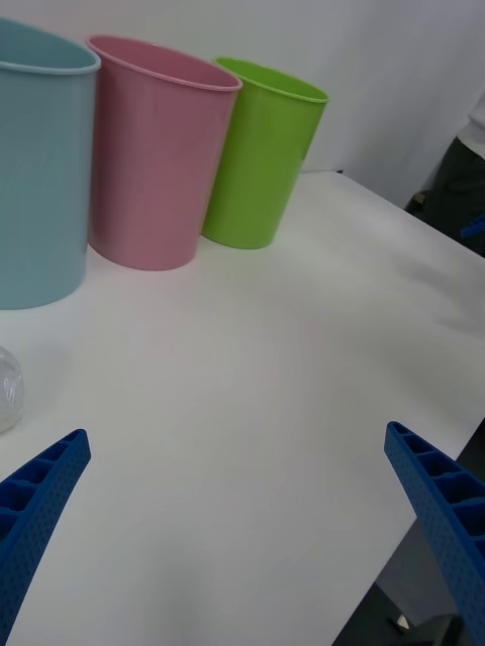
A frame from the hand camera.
| 3D dist the surface at column 40, row 43 to the surface at column 241, row 531 | 45.9 centimetres |
| the surface at column 87, row 281 observed depth | 46.1 centimetres |
| estimated depth of the surface at column 243, row 124 | 49.2 centimetres |
| deeper of the surface at column 241, row 531 and the surface at column 40, row 43 | the surface at column 40, row 43 |
| range the surface at column 87, row 281 to the surface at column 94, row 398 | 17.4 centimetres |
| camera-to-surface at column 392, row 480 distance | 35.8 centimetres |
| real distance the surface at column 392, row 480 to the surface at column 438, row 464 | 27.4 centimetres |
| lens-to-surface at column 438, row 464 distance | 11.6 centimetres |
